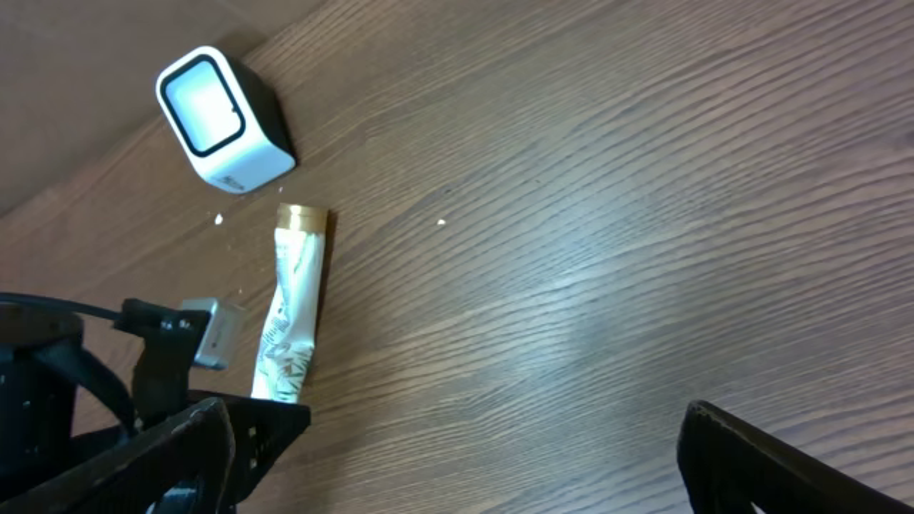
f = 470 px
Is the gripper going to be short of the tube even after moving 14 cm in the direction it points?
Yes.
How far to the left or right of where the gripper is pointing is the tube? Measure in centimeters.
16.1 cm to the left.
